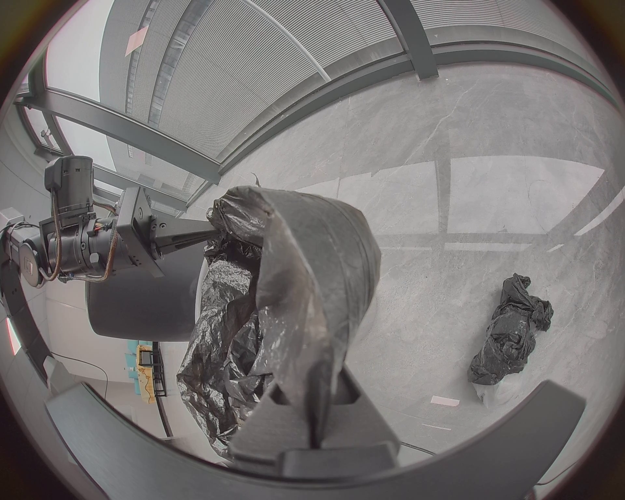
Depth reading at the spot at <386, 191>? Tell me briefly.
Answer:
The depth is 337 mm.
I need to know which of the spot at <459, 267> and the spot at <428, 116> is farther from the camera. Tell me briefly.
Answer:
The spot at <428, 116> sits farther back.
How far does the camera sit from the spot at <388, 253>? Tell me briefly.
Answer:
Around 309 mm.
